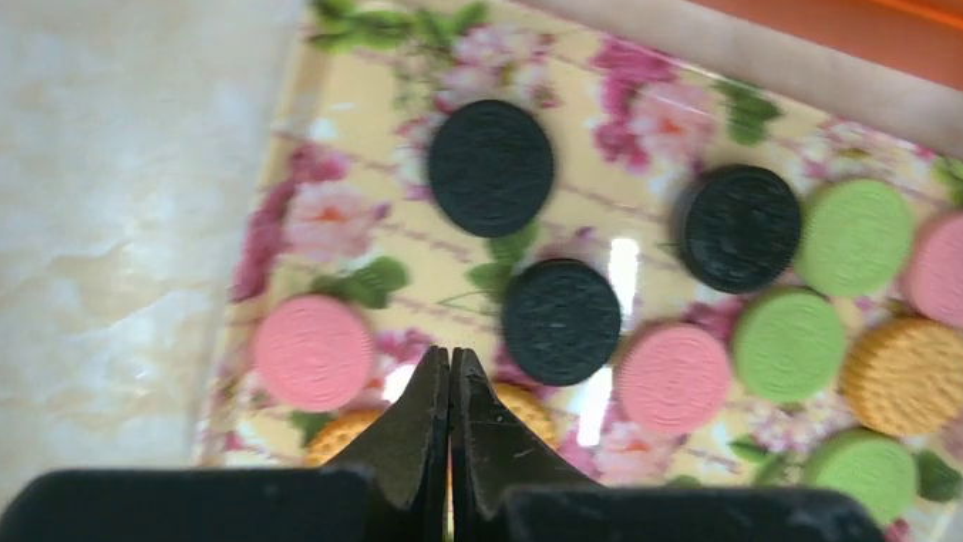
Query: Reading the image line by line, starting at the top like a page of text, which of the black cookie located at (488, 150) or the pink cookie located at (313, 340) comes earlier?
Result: the black cookie
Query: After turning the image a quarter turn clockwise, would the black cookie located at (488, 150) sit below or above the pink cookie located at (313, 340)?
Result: below
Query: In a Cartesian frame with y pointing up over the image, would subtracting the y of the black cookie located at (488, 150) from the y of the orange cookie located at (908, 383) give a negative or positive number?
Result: negative
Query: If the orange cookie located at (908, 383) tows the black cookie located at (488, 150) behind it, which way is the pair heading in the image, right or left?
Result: right
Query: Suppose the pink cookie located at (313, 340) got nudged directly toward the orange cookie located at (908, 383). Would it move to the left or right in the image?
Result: right
